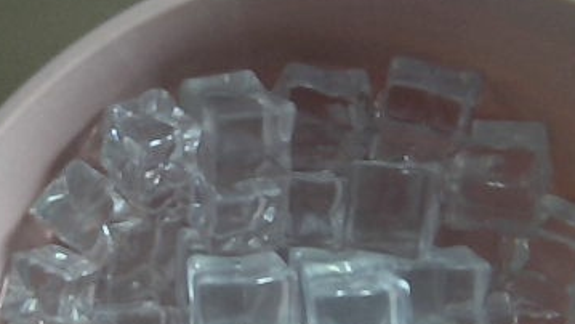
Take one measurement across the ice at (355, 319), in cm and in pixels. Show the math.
Physical span ≈ 2.5 cm
Endpoints: (306, 323), (410, 316)
Apparent span = sqrt((410 - 306)^2 + (323 - 316)^2) = 104 px
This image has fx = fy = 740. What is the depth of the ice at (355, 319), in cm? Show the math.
Distance from the camera = focal length * physical span / apparent span = 740 * 2.5 / 104 = 17.8 cm
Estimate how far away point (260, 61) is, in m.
0.190
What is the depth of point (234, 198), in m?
0.187
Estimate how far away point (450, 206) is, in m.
0.191
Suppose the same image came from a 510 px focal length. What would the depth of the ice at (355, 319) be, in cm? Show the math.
Distance from the camera = focal length * physical span / apparent span = 510 * 2.5 / 104 = 12.3 cm
